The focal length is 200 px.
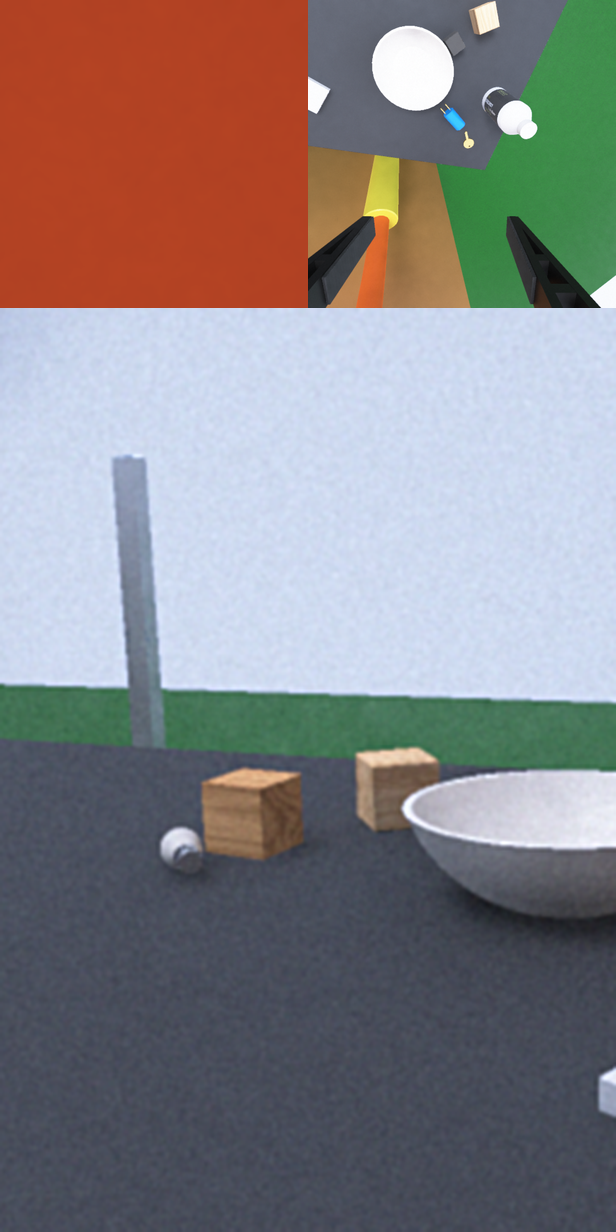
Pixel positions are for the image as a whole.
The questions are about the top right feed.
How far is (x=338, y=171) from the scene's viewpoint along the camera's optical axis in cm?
77.9

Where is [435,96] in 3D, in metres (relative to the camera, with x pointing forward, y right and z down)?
(0.377, -0.051, -0.111)

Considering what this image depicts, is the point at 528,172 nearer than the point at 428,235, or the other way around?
the point at 428,235

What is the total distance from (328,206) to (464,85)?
585 mm

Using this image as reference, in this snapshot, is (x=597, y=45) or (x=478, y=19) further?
(x=597, y=45)

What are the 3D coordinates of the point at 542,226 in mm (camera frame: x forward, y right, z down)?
(2085, 850, 763)

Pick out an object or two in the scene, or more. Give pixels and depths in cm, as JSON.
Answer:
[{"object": "bowl", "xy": [412, 68], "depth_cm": 36.0}, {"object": "block", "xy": [454, 43], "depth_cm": 33.4}, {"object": "key", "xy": [468, 141], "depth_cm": 47.9}, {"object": "plug", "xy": [454, 118], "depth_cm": 41.2}, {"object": "bottle", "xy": [508, 112], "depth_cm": 34.1}]

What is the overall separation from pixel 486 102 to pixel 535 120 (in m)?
0.99

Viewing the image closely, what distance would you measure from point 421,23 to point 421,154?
0.26 m

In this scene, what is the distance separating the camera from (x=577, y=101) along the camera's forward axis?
1296mm

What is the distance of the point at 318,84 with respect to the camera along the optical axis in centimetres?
33.5

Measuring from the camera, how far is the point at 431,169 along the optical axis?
99.8cm

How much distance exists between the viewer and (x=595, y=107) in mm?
1362

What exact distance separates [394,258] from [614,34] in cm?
152.3

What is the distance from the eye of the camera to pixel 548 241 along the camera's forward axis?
7.609 ft

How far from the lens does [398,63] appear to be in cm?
35.0

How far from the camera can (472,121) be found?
1.494 feet

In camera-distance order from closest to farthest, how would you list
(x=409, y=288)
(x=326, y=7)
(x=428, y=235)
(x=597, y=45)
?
(x=326, y=7) → (x=409, y=288) → (x=428, y=235) → (x=597, y=45)
